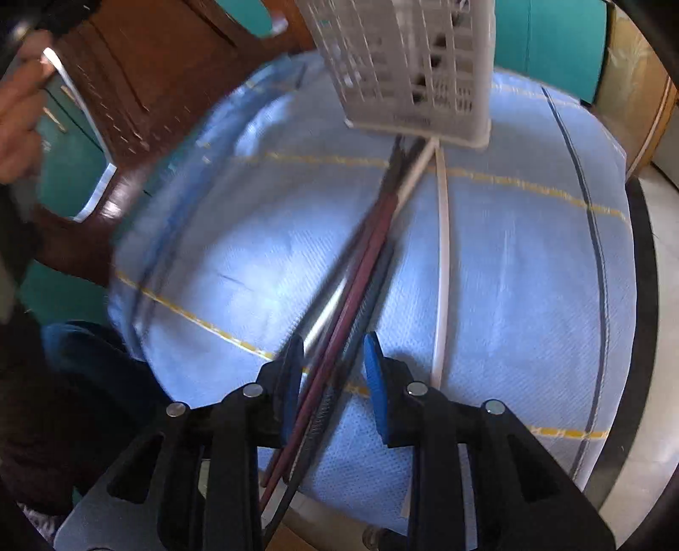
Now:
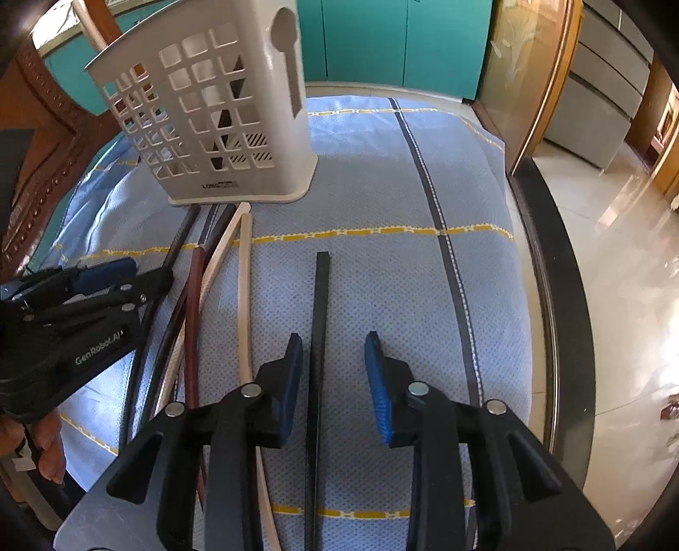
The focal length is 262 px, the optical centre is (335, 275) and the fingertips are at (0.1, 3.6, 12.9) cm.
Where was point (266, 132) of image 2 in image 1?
[475, 81]
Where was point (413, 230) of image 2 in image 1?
[570, 198]
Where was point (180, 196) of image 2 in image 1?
[361, 121]
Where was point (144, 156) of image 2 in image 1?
[338, 74]
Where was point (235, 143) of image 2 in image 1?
[442, 85]
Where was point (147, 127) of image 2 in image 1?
[352, 49]
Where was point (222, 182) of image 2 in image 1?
[416, 116]
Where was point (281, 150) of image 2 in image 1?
[482, 100]
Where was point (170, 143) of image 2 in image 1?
[373, 69]
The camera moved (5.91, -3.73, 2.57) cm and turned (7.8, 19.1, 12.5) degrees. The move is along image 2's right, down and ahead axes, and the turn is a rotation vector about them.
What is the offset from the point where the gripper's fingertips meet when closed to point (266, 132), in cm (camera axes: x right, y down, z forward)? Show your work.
In image 1: (475, 81)
Lens distortion: too large to triangulate
Depth by eye ~ 13.2 cm
Right of the camera ~ -4.0 cm
Down from the camera ~ -8.3 cm
Offset = (right, down, depth) - fingertips = (-4.0, -8.3, 13.2) - (0.1, 3.6, 12.9) = (-4.1, -11.9, 0.3) cm
If I closed now, would that point be between the fingertips? no
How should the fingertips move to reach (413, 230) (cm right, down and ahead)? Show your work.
In image 1: (570, 198)
Lens distortion: too large to triangulate
Depth by eye ~ 15.8 cm
Right of the camera ~ 4.9 cm
Down from the camera ~ -2.8 cm
Offset = (right, down, depth) - fingertips = (4.9, -2.8, 15.8) - (0.1, 3.6, 12.9) = (4.8, -6.4, 2.9) cm
If I closed now, would that point be between the fingertips? no
